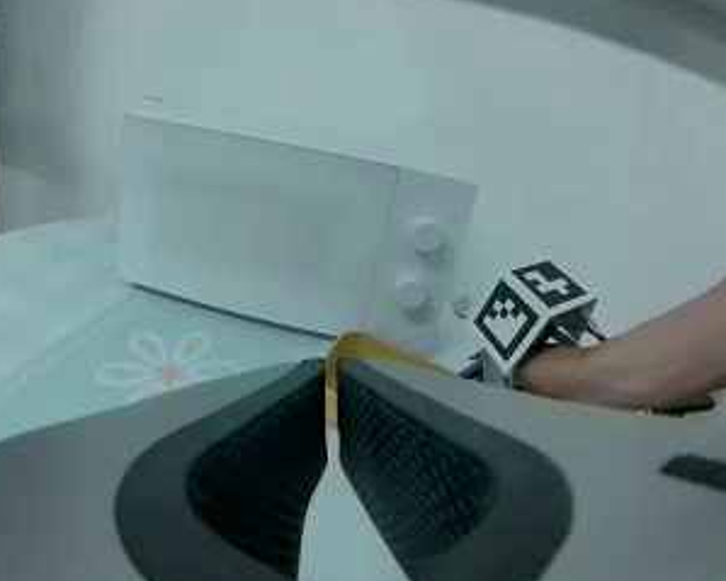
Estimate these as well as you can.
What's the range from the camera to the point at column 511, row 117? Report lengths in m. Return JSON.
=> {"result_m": 0.682}
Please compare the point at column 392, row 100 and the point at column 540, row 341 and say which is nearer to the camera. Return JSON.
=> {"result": "point at column 540, row 341"}
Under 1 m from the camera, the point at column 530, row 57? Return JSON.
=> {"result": true}
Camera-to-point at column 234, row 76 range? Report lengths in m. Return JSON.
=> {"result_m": 0.696}
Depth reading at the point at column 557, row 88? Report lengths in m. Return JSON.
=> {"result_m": 0.641}
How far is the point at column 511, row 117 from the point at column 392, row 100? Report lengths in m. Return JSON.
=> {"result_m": 0.254}
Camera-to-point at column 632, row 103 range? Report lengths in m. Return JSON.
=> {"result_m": 0.634}
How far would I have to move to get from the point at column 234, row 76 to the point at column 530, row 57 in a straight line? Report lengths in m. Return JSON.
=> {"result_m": 0.655}
